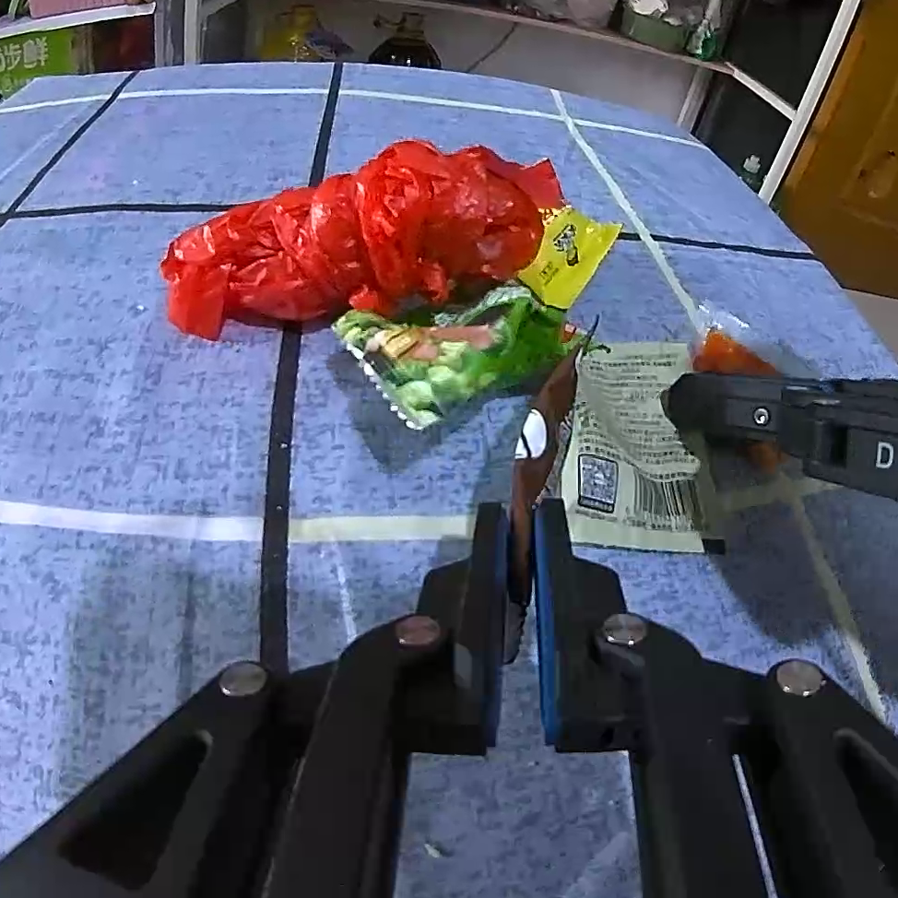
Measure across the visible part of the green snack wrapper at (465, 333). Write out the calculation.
True size ≈ 5.3 cm
Endpoints: (370, 377), (538, 301)
Size in pixels = √((538 - 370)² + (377 - 301)²) = 184 px
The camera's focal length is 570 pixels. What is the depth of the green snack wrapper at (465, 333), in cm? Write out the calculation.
Depth = focal length × true size / size in pixels = 570 × 5.3 / 184 = 16.4 cm
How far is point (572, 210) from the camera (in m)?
0.228
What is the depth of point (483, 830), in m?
0.092
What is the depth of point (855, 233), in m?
1.142
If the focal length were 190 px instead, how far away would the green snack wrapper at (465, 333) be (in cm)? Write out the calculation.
Depth = focal length × true size / size in pixels = 190 × 5.3 / 184 = 5.5 cm
